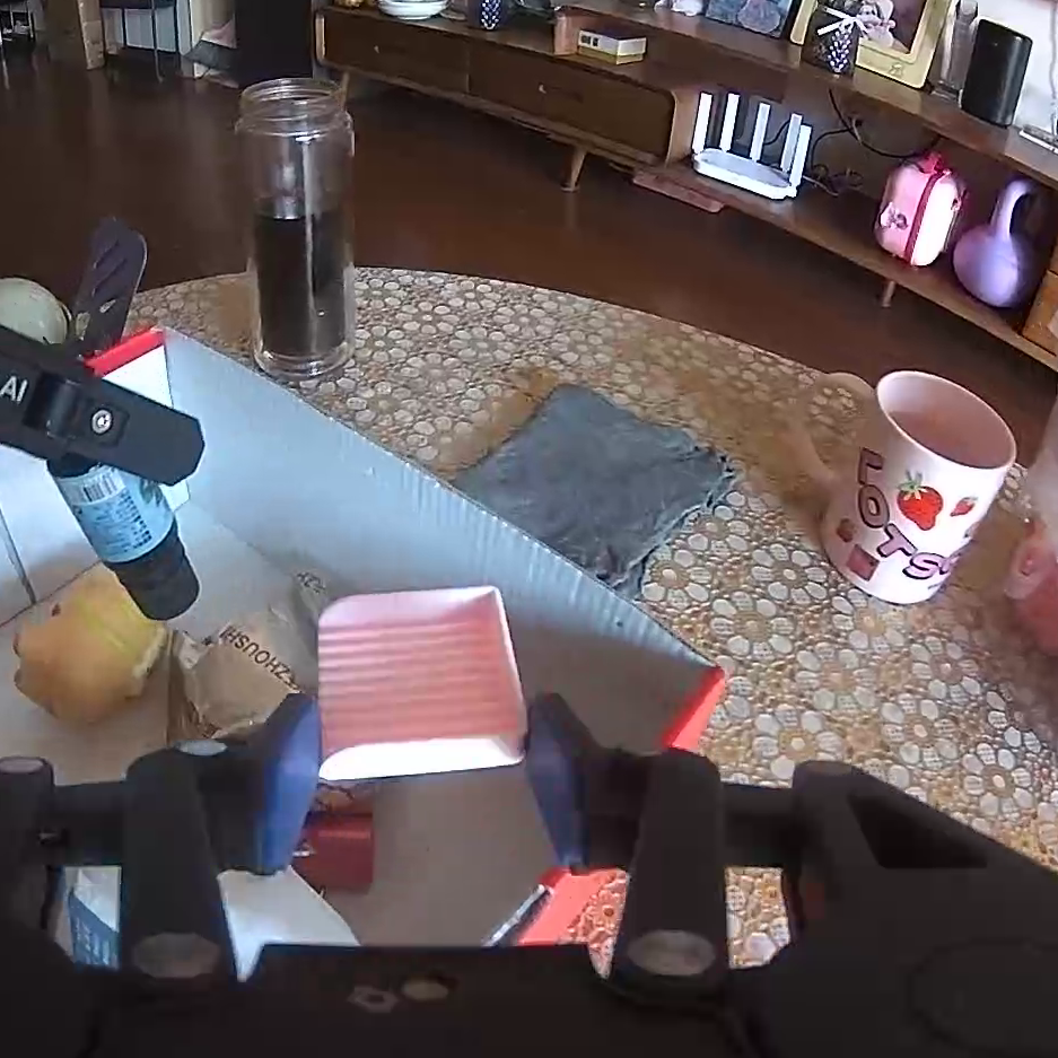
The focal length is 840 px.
direction to move the pink ridged tray @ [417, 675] to reach the grey cloth @ [597, 486], left or right: right
The strawberry mug is placed, relative to the pink ridged tray @ [417, 675], to the right in this shot.
With respect to the strawberry mug, the open red-edged box @ [536, 587] is positioned to the left in the frame.
the depth move for the grey cloth @ [597, 486] to reach the pink ridged tray @ [417, 675], relative to the camera, is closer
In image terms, the vertical direction the strawberry mug must move to reach the pink ridged tray @ [417, 675] is down.
